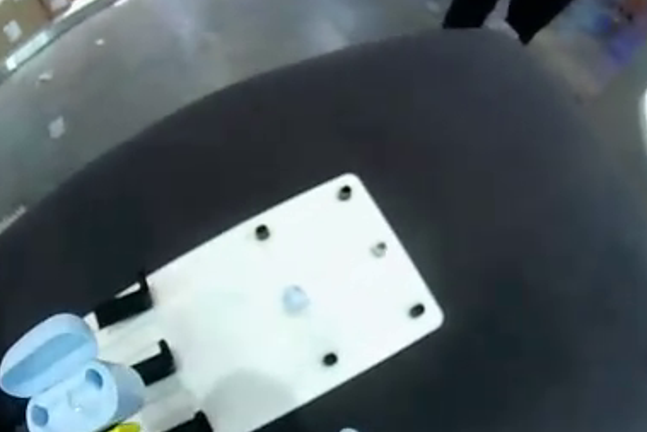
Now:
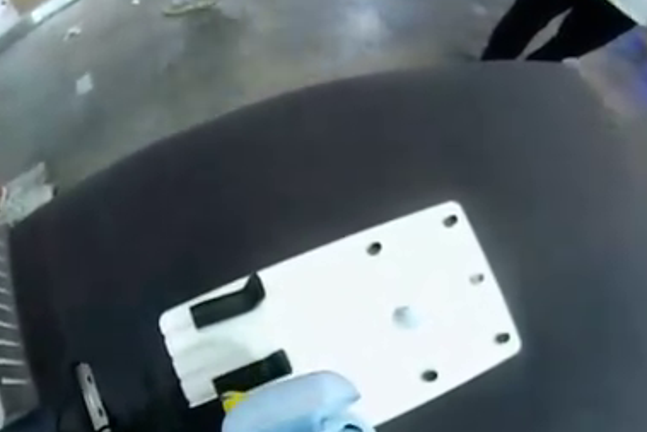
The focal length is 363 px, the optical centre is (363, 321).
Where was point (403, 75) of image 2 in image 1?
[303, 65]
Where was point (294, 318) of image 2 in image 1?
[187, 312]
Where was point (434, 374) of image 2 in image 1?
[334, 358]
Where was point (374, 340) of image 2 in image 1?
[266, 326]
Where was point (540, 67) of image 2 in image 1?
[457, 34]
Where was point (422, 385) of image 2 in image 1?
[322, 370]
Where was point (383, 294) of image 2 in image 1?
[273, 277]
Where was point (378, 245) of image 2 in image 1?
[264, 227]
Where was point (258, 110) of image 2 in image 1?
[164, 123]
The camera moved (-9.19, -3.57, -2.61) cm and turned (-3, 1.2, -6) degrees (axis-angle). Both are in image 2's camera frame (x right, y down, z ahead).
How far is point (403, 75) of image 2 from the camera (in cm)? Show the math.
In image 1: (303, 65)
Lens distortion: too large to triangulate
Depth ≈ 35.1 cm
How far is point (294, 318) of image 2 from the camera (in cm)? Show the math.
In image 1: (187, 312)
Lens distortion: too large to triangulate
Depth ≈ 29.8 cm
